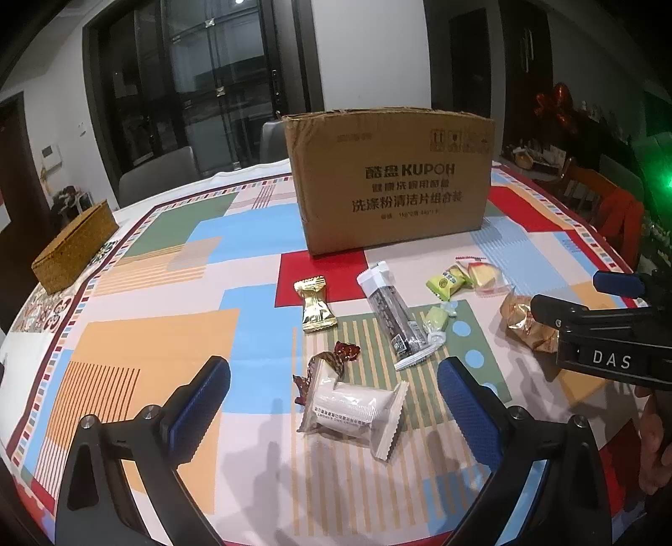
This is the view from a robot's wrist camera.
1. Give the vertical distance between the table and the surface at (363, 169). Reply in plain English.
Its height is 97 mm.
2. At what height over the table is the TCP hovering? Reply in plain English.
The tips are 59 mm up.
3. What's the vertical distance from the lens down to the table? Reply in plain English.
It's 172 mm up.
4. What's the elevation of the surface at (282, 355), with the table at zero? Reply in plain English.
It's 0 mm up.
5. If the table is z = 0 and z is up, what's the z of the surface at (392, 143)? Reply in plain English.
It's 122 mm up.
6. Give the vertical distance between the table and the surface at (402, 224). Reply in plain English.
It's 28 mm up.
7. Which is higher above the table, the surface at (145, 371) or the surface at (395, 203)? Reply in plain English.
The surface at (395, 203) is higher.
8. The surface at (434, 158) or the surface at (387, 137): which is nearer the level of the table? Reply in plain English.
It's the surface at (434, 158).
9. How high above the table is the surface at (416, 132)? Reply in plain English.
It's 132 mm up.
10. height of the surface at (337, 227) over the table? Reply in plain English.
Its height is 38 mm.
